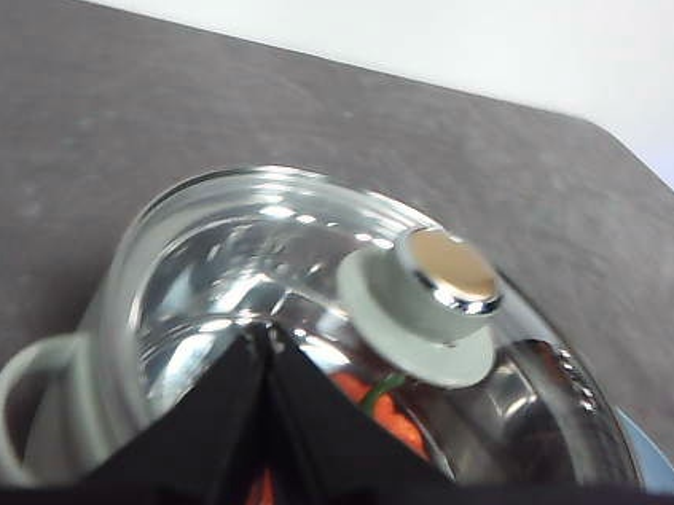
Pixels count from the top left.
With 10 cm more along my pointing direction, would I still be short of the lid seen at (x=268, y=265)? yep
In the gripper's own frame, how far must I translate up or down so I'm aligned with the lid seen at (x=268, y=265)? down: 9.3 cm
